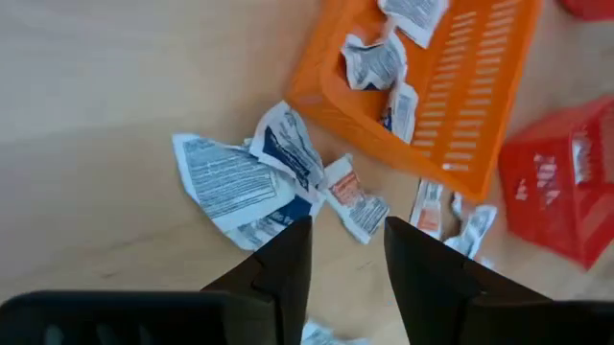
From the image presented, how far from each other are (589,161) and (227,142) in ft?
1.247

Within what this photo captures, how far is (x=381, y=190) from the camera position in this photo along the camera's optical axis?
0.198 m

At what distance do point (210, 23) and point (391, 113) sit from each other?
109 mm

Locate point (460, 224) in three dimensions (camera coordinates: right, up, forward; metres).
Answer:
(0.118, -0.038, 0.242)

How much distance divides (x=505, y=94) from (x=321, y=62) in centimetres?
10.6

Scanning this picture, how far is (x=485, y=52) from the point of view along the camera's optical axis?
0.187 meters

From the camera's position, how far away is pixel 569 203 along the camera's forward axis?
24.0cm

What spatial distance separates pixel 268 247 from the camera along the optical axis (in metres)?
0.080

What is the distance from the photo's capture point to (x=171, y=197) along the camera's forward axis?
13.3cm

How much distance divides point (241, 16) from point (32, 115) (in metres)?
0.093

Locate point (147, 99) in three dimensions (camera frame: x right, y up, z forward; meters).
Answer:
(-0.067, 0.032, 0.127)

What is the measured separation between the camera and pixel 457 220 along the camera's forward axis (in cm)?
23.9

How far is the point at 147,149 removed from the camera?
127mm

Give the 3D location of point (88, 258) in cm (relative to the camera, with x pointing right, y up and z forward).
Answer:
(-8.5, -3.2, 11.8)

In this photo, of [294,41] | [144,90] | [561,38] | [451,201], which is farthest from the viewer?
[561,38]

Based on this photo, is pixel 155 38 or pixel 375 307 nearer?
pixel 155 38

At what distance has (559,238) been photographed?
24.7cm

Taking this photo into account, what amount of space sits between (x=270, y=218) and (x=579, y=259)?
248 mm

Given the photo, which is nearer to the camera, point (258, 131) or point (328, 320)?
point (258, 131)

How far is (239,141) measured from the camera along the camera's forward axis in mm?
148

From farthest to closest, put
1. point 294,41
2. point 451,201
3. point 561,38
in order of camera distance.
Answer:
point 561,38 → point 451,201 → point 294,41

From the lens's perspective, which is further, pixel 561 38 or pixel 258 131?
pixel 561 38

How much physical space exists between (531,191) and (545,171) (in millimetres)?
20
